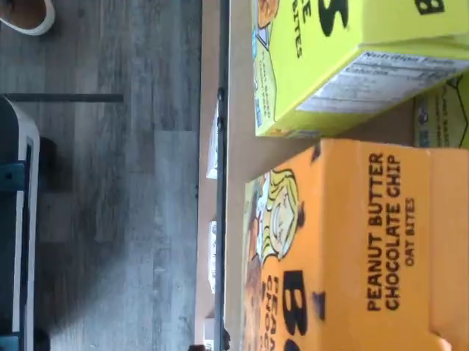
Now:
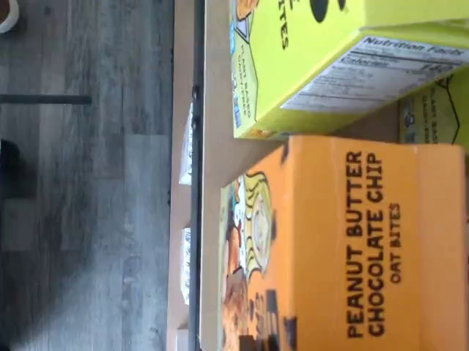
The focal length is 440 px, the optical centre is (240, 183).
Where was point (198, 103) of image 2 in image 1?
[223, 105]
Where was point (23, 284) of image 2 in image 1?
[60, 273]
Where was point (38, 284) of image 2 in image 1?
[74, 273]
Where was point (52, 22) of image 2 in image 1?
[85, 23]
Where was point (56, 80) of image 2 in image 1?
[90, 78]
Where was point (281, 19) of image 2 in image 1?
[296, 31]
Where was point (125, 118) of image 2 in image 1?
[155, 115]
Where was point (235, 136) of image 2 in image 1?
[257, 134]
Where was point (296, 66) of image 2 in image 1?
[308, 73]
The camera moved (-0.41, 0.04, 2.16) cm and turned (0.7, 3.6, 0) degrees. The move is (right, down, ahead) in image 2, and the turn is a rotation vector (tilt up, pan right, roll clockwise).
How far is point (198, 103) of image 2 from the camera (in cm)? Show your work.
In image 1: (223, 105)
Lens distortion: small
Corrected for the turn = (223, 105) rotated by (-0.7, -3.6, 0) degrees = (195, 110)
Disparity in y = 110 - 103 = 7 px, too small to triangulate
Depth by eye: about 28.2 cm
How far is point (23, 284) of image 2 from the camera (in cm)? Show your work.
In image 1: (60, 273)
Lens distortion: small
Corrected for the turn = (60, 273) rotated by (-0.7, -3.6, 0) degrees = (26, 281)
Disparity in x = 26 - 23 = 3 px, too small to triangulate
Depth by eye: about 90.2 cm
